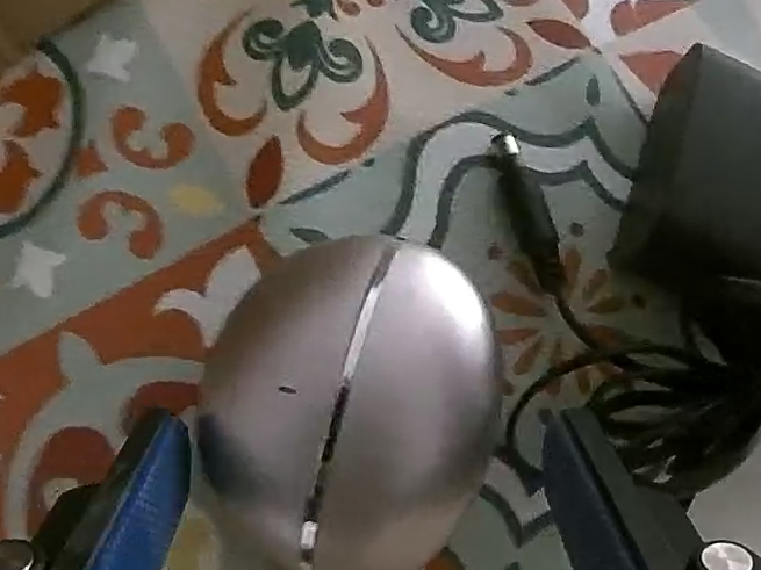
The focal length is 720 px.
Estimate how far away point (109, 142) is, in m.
0.147
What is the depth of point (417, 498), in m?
0.111
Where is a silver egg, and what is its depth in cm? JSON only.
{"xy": [351, 387], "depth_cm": 11.1}
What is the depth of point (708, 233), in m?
0.126
